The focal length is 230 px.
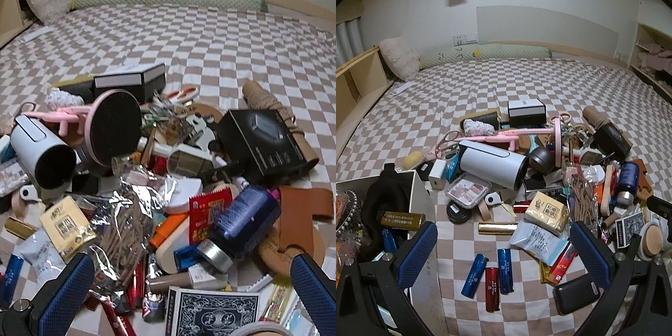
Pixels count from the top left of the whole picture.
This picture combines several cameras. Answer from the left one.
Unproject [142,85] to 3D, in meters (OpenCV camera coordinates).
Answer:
(-0.041, -0.131, 0.353)

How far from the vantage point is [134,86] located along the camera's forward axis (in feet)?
1.163

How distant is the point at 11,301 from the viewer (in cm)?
22.0

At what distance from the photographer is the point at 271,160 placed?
266 millimetres

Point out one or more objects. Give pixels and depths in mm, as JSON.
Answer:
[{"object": "blue bottle", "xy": [244, 217], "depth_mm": 211}, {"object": "blue card deck", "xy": [214, 312], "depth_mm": 191}]

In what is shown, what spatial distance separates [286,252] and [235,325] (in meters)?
0.099

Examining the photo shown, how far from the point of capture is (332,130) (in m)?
0.378

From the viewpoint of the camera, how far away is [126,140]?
0.972 ft

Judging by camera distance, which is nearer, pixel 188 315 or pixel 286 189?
pixel 188 315

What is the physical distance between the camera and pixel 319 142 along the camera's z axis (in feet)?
1.181

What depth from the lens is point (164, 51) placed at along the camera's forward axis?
55.3cm

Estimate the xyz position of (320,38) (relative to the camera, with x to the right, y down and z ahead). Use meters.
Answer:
(0.574, -0.530, 0.667)

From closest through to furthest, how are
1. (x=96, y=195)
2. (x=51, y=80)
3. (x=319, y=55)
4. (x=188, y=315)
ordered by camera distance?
(x=188, y=315) < (x=96, y=195) < (x=51, y=80) < (x=319, y=55)

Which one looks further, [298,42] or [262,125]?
[298,42]

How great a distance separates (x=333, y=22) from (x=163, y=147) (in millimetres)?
1194

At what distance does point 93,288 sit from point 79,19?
970mm

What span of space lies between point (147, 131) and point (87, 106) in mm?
95

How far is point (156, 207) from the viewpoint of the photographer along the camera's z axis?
0.856ft
